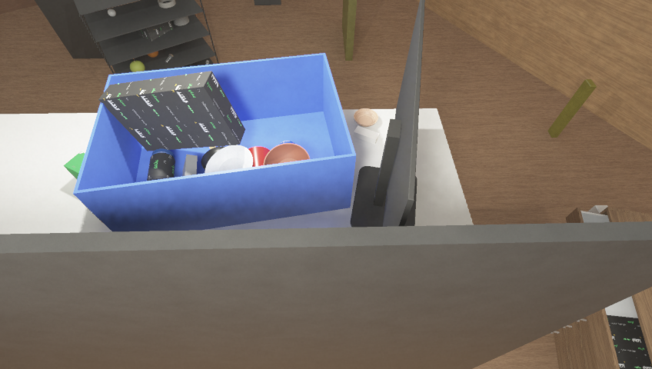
| the surface at (244,156) distance from viewpoint (millimetres) | 969 |
| the surface at (140,171) depth value (millimetres) | 1025 |
| the surface at (123,217) distance from viewpoint (millimetres) | 810 |
| real distance the block @ (366,134) to the jar @ (161,164) (millimetres) | 605 |
| the monitor @ (367,175) z distance from camera (millimetres) | 1012 |
| camera depth of the jar @ (161,164) (millimetres) | 959 |
